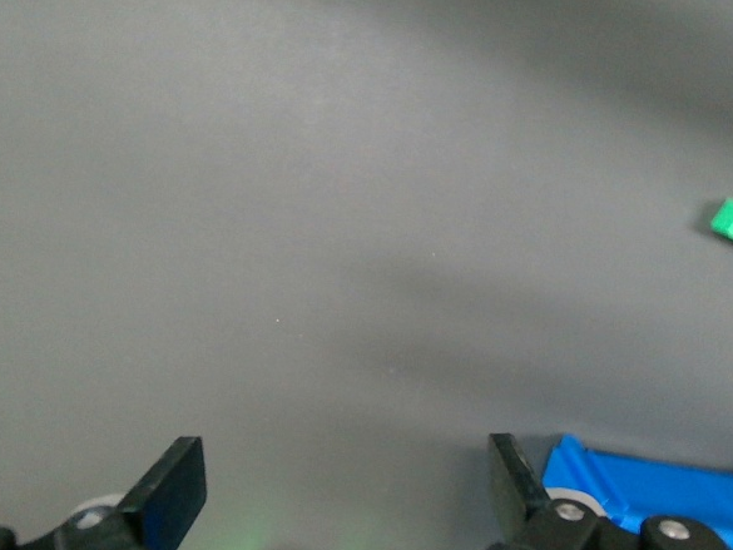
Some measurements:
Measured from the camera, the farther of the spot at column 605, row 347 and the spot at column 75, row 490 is the spot at column 75, row 490.
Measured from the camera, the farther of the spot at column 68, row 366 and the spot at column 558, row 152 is the spot at column 68, row 366.
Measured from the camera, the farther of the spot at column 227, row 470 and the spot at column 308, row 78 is the spot at column 227, row 470.
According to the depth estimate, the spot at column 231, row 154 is 57cm from the camera.
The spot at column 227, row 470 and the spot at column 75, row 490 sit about 23cm from each other.
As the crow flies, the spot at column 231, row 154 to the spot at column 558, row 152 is 37cm.
